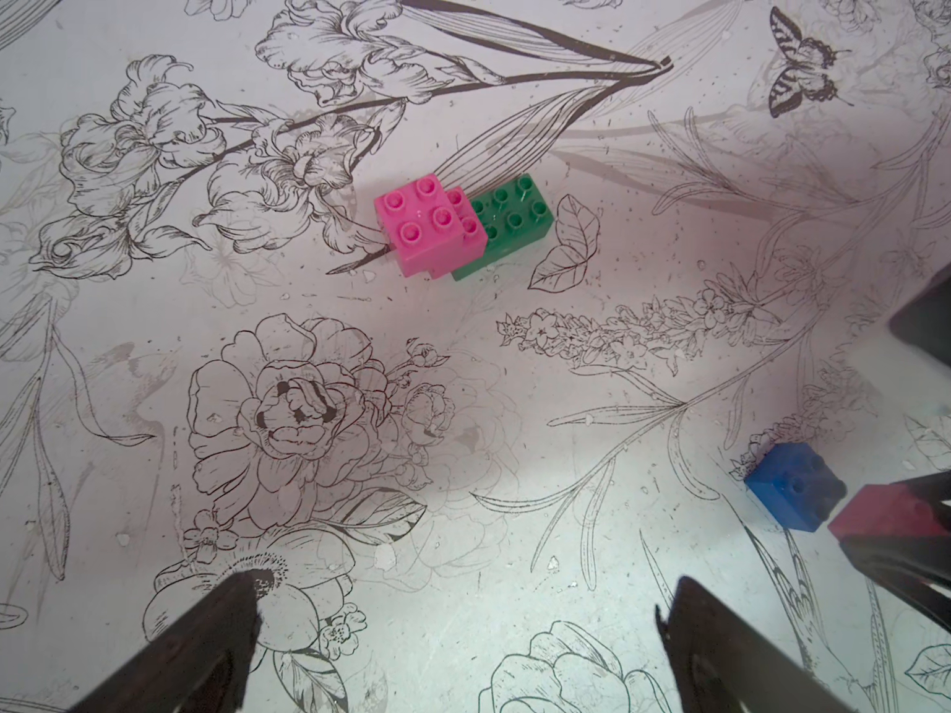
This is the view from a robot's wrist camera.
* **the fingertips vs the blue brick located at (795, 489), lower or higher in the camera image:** lower
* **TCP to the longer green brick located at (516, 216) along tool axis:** 18 centimeters
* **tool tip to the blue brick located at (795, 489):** 21 centimeters
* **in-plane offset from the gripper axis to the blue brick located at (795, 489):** 17 centimeters to the right and 6 centimeters down
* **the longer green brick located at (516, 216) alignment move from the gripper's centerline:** 3 centimeters to the right and 5 centimeters up
